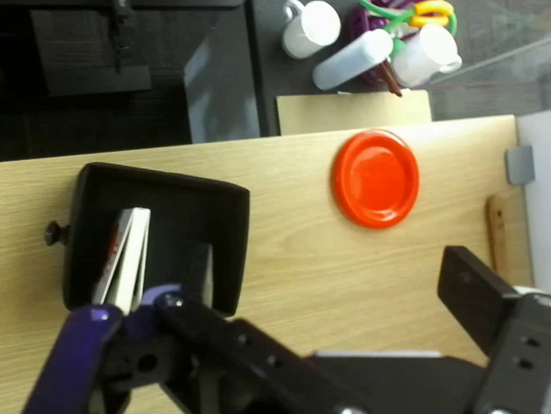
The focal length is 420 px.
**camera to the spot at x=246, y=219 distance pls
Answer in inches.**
The camera is 16.7 inches from the spot at x=246, y=219.

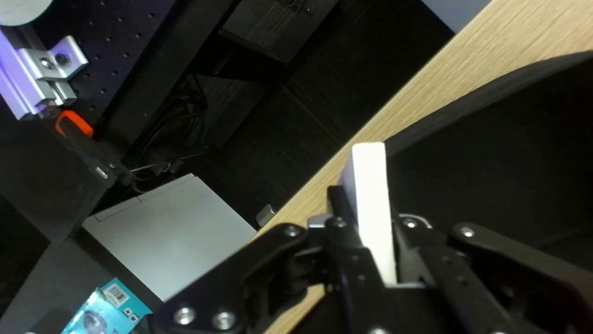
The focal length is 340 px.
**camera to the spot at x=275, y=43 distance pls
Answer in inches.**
The camera is 39.4 inches from the spot at x=275, y=43.

